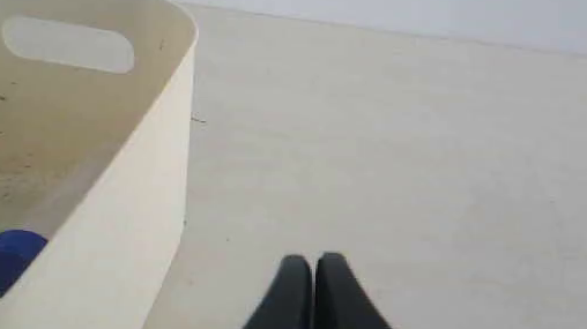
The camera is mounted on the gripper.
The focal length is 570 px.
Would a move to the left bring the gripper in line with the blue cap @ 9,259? yes
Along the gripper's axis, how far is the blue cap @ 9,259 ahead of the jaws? roughly 12.0 cm
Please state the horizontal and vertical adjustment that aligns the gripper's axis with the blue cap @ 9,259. 13.4 cm left, 6.5 cm down
